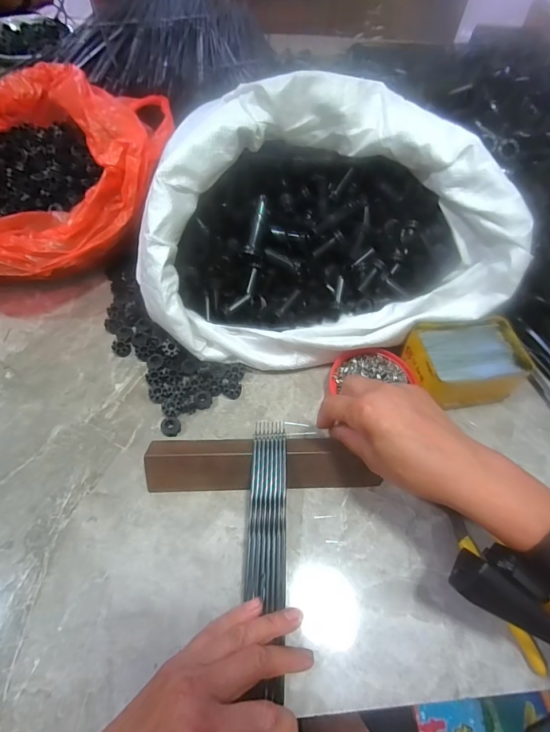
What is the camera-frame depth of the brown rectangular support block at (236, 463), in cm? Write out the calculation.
Edge pixels: (144, 466), (362, 460)
Real size parallel to the image plane ~ 20.7 cm
Size in the image = sqrt((362 - 144)**2 + (466 - 460)**2) = 218 px
Focal length ~ 390 px
Depth = focal length * real size / size in the image = 390 * 20.7 / 218 = 37.0 cm
